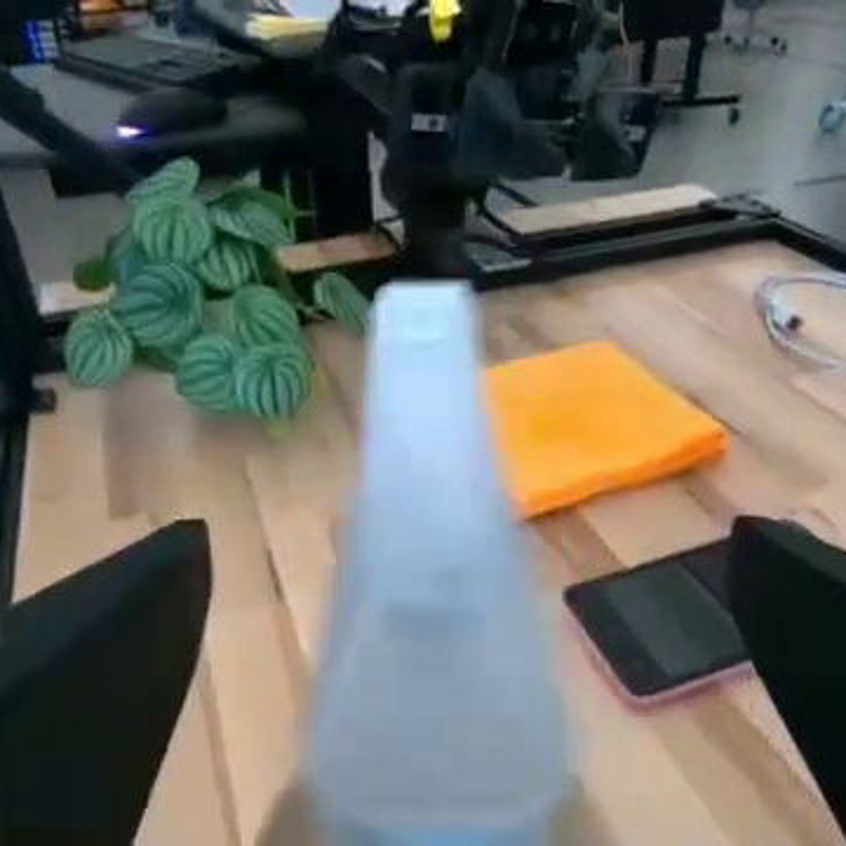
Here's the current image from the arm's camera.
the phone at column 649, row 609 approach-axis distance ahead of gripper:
23.9 cm.
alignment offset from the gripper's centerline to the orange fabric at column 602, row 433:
Right by 11.6 cm, down by 12.4 cm.
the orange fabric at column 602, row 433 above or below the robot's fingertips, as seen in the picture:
Above.
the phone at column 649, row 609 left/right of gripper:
Right.
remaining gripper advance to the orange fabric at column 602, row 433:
36.9 cm.
